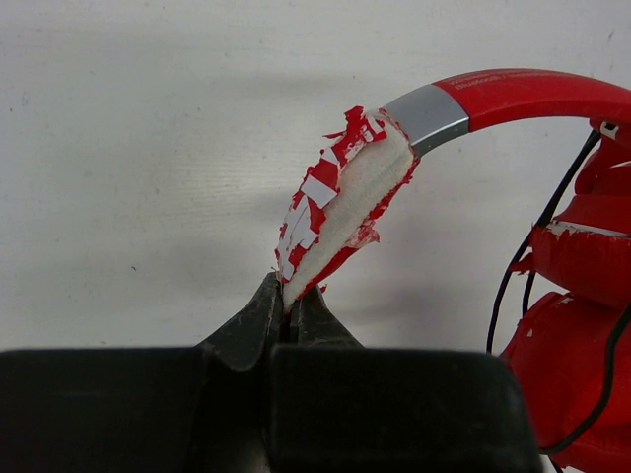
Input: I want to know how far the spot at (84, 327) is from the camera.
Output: 236 mm
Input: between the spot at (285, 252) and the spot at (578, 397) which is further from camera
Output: The spot at (578, 397)
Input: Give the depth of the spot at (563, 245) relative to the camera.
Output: 135 mm
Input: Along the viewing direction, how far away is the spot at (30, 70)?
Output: 225 mm
